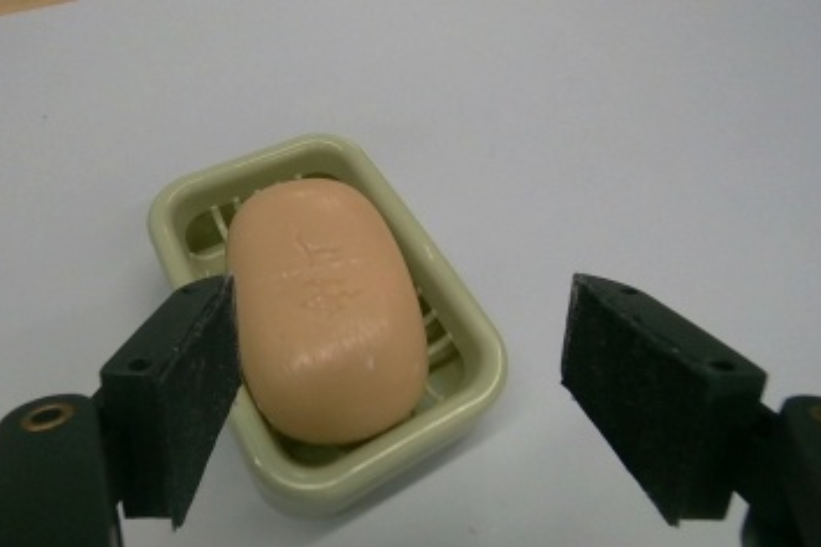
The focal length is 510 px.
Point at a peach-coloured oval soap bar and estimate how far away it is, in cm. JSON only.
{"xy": [332, 337], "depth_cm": 14.4}
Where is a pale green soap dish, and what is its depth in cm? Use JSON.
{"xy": [311, 478], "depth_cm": 13.4}
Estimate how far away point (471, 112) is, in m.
0.256
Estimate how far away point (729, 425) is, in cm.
6.8
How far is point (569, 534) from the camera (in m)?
0.159
